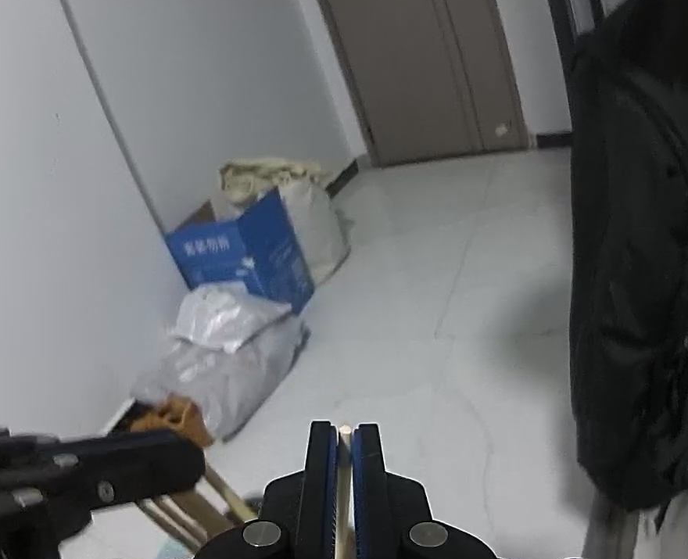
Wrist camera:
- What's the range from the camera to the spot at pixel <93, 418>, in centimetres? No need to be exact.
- 108 cm
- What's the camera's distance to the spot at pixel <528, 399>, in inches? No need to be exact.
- 36 in
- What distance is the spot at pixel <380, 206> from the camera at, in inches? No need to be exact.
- 81 in
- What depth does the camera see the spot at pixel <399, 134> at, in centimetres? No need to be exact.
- 242 cm
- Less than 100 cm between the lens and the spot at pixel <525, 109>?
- no
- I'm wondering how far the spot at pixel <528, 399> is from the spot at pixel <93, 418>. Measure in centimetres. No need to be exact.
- 104 cm
